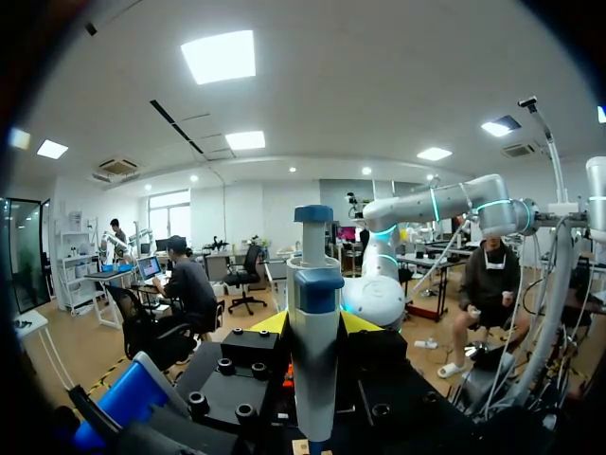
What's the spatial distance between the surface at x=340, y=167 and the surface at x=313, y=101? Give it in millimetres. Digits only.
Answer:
2547
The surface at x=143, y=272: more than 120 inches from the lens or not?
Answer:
No
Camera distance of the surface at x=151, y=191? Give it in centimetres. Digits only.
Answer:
413.8
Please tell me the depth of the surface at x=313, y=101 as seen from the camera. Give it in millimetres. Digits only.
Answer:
1978
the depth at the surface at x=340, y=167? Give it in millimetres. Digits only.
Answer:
4445
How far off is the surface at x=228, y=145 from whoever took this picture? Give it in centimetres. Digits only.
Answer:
290.3
